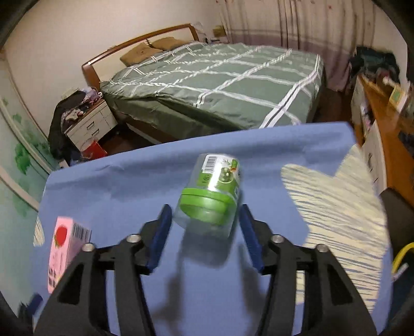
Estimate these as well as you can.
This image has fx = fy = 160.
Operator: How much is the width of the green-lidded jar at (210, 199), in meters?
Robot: 0.043 meters.
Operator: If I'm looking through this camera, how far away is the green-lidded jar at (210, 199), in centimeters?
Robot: 11.5 centimeters.
